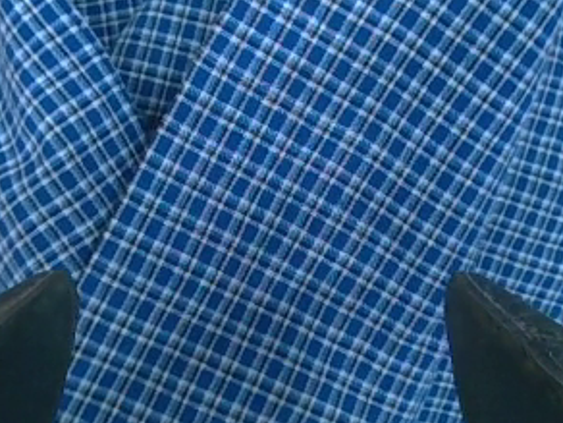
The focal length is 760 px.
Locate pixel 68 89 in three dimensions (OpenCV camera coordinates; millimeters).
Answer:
(-56, -32, 197)

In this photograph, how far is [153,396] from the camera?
177 mm

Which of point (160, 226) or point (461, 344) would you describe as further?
point (160, 226)

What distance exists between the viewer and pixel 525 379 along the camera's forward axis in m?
0.10

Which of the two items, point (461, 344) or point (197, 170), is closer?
point (461, 344)

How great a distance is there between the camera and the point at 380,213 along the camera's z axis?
0.614 feet

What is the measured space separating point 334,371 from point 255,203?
47 mm

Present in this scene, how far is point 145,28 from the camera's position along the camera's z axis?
8.56 inches

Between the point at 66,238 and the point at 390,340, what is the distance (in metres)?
0.09

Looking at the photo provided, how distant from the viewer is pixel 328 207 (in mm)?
183

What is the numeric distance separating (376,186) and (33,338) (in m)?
0.09

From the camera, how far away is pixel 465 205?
0.628ft

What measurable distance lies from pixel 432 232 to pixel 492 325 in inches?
3.02

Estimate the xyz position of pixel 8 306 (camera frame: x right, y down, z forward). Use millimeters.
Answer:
(-44, 15, 121)

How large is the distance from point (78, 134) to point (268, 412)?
0.09 m

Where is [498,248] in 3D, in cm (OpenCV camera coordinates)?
(6.6, 1.1, 22.9)

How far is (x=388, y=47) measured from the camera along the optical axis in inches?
7.09

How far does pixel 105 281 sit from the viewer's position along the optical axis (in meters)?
0.17

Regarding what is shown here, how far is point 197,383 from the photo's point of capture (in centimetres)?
18.0

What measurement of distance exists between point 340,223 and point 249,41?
0.05 m

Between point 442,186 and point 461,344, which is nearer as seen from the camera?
point 461,344
